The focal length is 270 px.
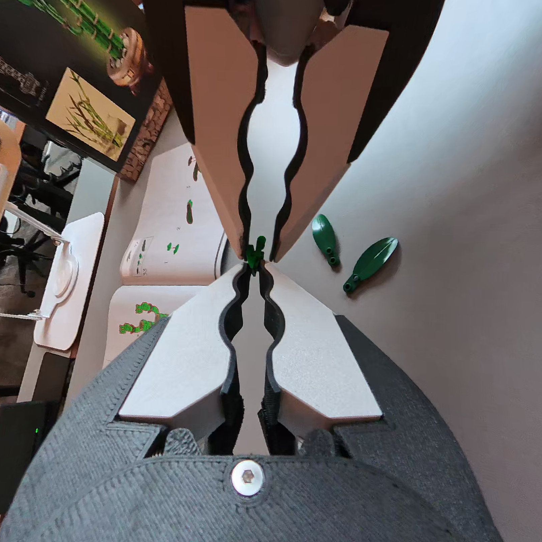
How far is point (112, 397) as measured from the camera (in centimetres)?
6.5

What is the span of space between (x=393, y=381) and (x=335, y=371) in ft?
0.049

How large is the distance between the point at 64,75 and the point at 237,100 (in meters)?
0.349

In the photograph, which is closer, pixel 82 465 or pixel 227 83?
pixel 82 465

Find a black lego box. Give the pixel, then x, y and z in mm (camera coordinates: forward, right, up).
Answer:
(38, 54), at (297, -253, 231)

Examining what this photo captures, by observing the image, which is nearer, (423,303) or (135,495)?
(135,495)

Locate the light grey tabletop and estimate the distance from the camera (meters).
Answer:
(474, 211), 0.170 meters

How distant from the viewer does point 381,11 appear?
0.302ft

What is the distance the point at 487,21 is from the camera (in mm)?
203

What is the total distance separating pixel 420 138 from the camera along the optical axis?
20.1 cm

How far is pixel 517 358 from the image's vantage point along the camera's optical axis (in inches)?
5.49

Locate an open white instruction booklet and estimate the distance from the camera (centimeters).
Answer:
(174,232), 31.6 centimeters

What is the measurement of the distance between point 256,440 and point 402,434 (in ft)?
0.546

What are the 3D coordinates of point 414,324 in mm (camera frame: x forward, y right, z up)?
(167, 86, -34)

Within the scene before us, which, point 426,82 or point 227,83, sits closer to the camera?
point 227,83

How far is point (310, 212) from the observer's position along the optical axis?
0.134 meters

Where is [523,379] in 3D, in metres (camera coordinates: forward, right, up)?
(0.136, 0.122, -0.054)

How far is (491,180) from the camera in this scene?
0.171 m

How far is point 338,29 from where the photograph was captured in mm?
105

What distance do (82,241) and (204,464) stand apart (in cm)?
51.1
